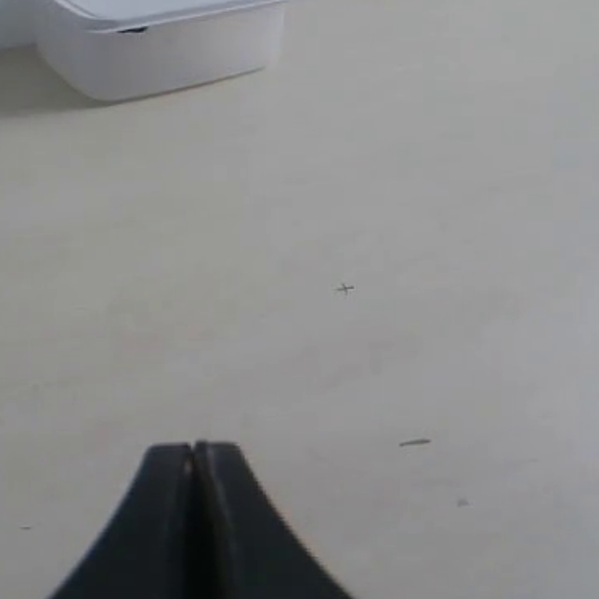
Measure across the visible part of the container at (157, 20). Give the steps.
Physical size ≈ 19.5 cm
Edge pixels: (37, 40), (287, 3)
Apparent size = √((287 - 37)² + (40 - 3)²) = 253 px
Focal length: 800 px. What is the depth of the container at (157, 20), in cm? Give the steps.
Depth = focal length · physical size / apparent size = 800 · 19.5 / 253 = 61.7 cm
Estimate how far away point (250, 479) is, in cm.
10.2
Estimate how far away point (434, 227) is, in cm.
47.3
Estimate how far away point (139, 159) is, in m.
0.527
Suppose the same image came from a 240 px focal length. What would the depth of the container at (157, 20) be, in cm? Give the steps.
Depth = focal length · physical size / apparent size = 240 · 19.5 / 253 = 18.5 cm
